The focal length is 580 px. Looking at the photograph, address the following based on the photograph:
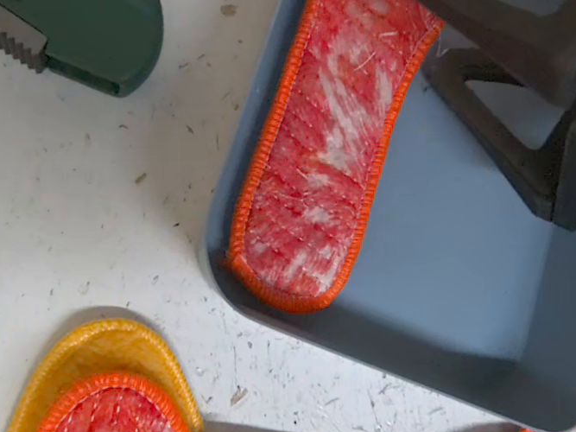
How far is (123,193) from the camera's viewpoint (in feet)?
0.74

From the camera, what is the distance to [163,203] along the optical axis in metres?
0.23

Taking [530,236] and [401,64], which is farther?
[530,236]

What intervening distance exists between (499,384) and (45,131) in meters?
0.23

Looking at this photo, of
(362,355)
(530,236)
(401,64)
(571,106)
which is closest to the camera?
(571,106)

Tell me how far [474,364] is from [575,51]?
0.15 m

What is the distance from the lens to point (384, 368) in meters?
0.25

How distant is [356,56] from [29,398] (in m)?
0.18

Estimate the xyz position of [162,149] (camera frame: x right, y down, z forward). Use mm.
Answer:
(-51, -24, 234)

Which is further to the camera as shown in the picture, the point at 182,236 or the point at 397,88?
the point at 397,88

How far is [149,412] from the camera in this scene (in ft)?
0.68

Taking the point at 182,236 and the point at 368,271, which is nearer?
the point at 182,236

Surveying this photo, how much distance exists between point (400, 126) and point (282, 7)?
0.07 meters

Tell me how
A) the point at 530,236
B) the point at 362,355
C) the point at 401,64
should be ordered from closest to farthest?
the point at 362,355
the point at 401,64
the point at 530,236

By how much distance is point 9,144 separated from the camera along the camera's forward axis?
0.697 feet

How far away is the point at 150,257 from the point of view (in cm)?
22.7

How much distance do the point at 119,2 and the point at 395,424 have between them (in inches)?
7.96

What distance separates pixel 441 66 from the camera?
0.906 feet

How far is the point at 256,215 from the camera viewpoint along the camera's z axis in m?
0.24

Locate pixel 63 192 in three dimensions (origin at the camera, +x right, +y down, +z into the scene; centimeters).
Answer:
(-8.6, -0.8, 21.8)

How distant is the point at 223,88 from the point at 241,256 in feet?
0.22

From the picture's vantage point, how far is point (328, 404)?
250 mm

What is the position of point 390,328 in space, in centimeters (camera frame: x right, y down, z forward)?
(4.6, 4.9, 26.2)
